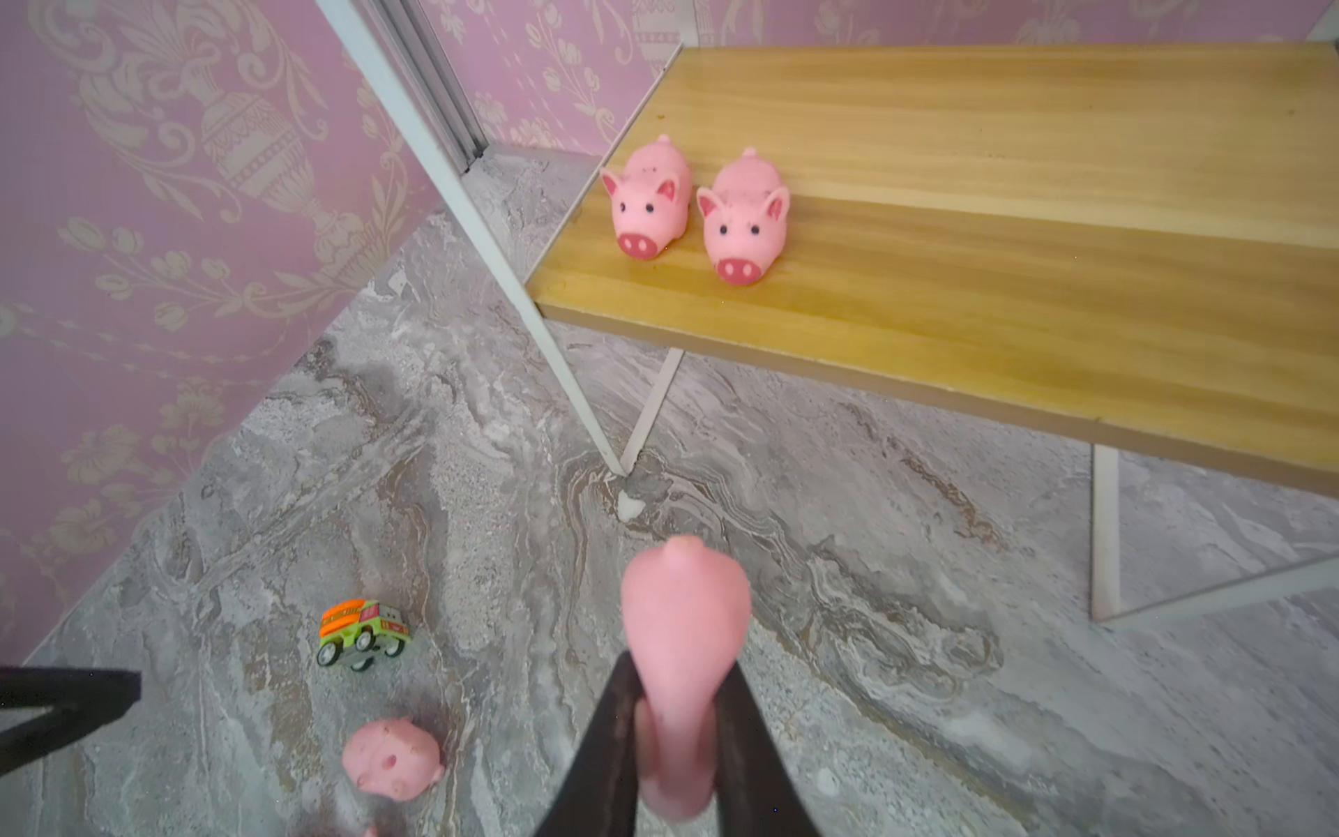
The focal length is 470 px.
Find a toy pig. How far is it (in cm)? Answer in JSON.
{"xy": [653, 187], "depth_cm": 18.3}
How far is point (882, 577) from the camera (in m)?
0.27
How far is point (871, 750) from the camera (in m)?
0.24
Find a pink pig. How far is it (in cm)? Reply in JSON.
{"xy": [392, 754], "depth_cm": 25.1}
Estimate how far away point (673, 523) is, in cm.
31.3
